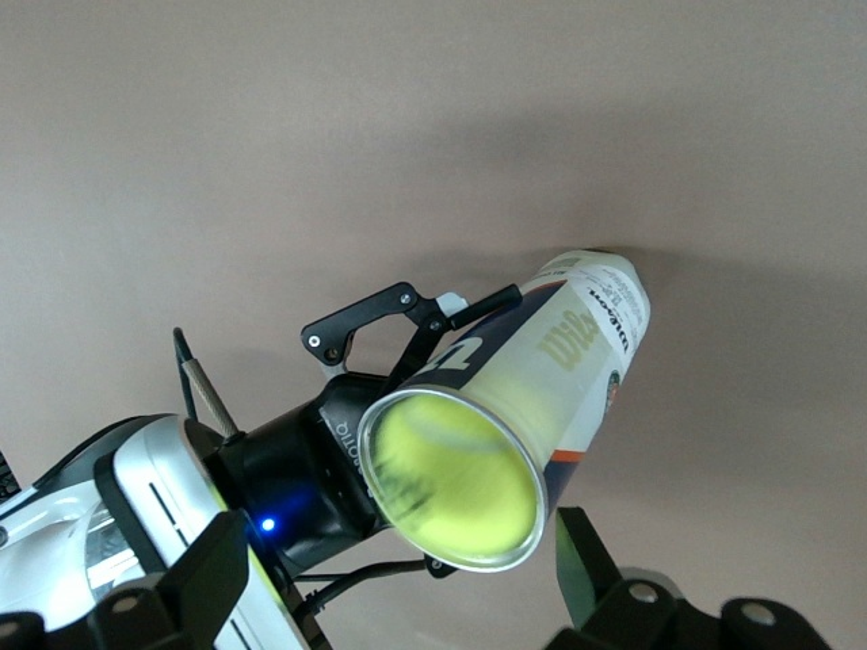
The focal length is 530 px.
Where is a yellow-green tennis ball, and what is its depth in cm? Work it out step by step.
Position in the image: (455, 486)
Endpoints: (385, 416), (517, 548)
Apparent span = sqrt((517 - 385)^2 + (548 - 416)^2) = 187 px
True span: about 6.6 cm
Distance = focal length * true span / apparent span = 530 * 6.6 / 187 = 18.7 cm
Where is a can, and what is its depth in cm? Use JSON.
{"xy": [470, 452], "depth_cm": 19.4}
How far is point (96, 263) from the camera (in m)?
0.649
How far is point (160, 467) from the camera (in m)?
0.175
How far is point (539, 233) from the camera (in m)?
0.353
